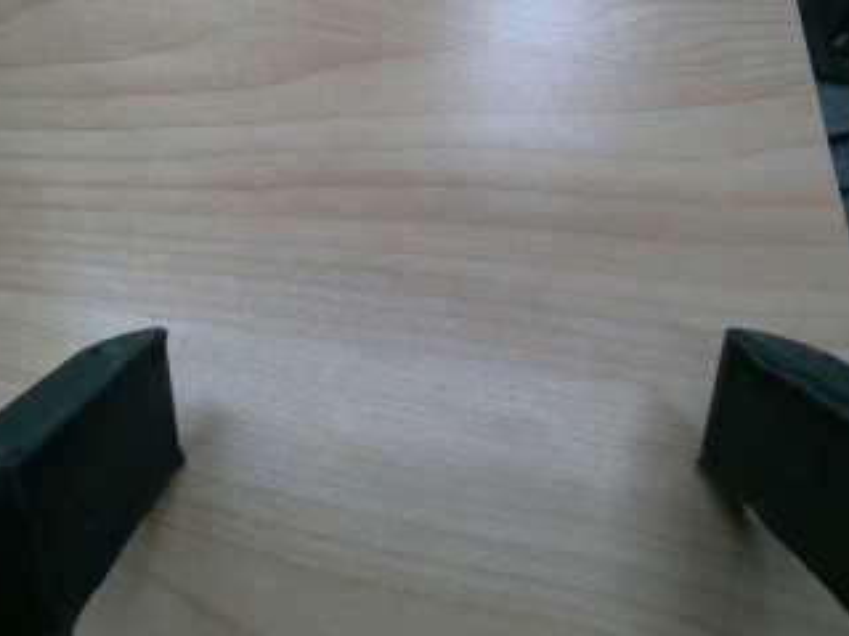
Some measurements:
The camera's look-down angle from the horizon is 63°.
